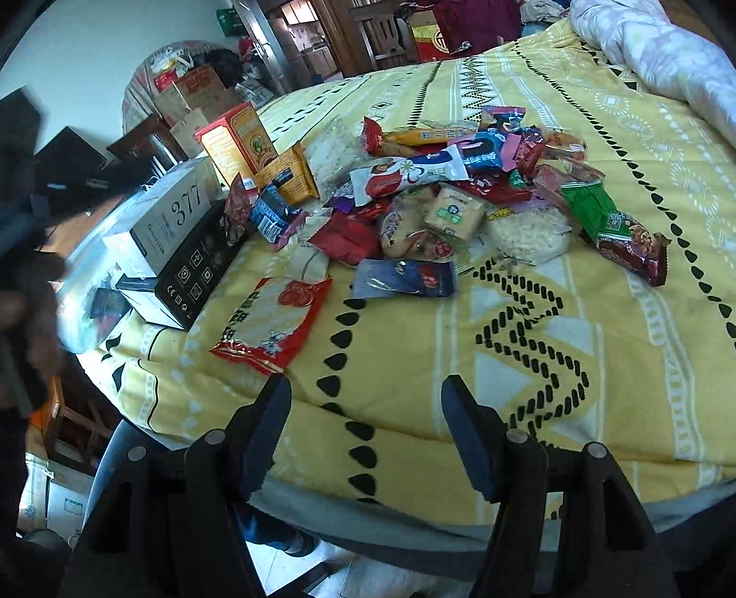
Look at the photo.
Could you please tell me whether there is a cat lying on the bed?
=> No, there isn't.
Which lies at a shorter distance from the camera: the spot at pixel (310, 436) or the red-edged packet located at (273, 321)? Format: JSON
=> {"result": "spot at pixel (310, 436)"}
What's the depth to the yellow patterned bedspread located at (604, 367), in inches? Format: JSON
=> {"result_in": 5.1}
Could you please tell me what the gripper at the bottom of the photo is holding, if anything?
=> Nothing; it's empty.
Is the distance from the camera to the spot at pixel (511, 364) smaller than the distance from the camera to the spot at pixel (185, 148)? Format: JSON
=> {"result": true}
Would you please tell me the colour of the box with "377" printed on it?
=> The box with "377" on it is white.
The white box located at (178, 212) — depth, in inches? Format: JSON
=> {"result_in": 10.2}
